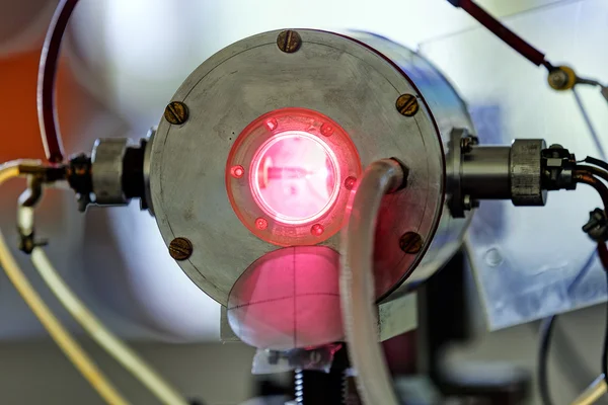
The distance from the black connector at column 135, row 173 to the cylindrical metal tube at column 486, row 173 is 18.9 centimetres.
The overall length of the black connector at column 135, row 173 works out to 3.8 centimetres.
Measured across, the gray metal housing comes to 14.0 centimetres.
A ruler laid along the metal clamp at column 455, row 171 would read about 4.7 centimetres.
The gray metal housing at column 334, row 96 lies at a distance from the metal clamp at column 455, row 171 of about 8.1 centimetres.
